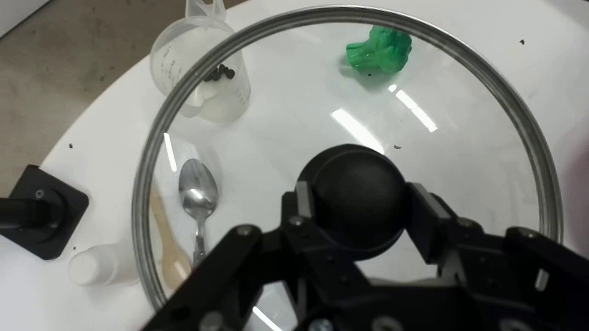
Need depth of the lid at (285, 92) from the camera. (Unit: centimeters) Close to 37.8 centimeters.
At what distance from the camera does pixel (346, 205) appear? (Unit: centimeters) I'd estimate 15.0 centimeters.
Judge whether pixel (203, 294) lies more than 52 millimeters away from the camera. yes
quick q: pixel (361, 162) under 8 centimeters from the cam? no
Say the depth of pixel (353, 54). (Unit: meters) Depth: 0.350 meters.
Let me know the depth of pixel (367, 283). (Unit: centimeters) Roughly 8.8 centimeters.
